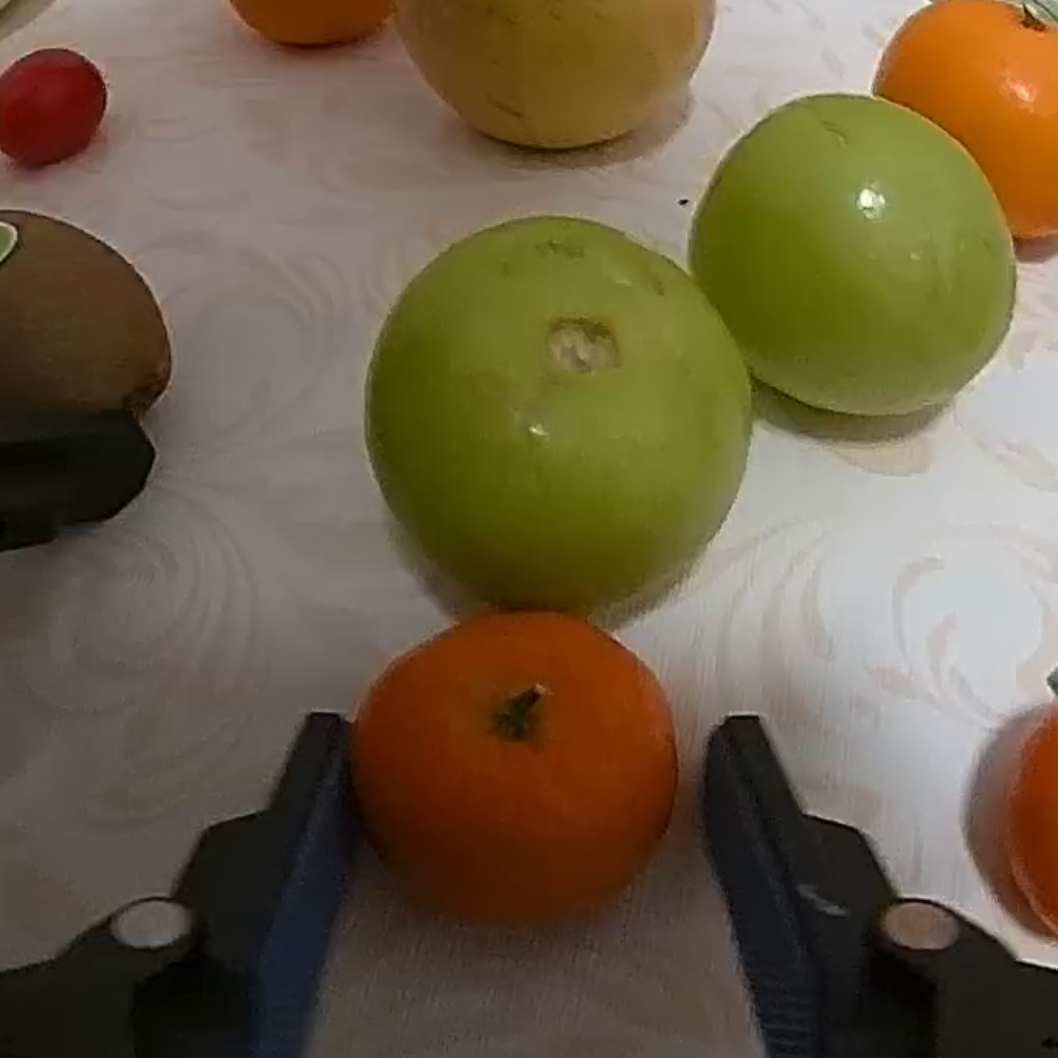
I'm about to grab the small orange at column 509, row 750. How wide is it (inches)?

Approximately 1.5 in

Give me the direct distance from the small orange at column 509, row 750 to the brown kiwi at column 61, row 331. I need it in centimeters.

Approximately 9.8 cm

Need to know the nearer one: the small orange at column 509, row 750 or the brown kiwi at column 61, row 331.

The small orange

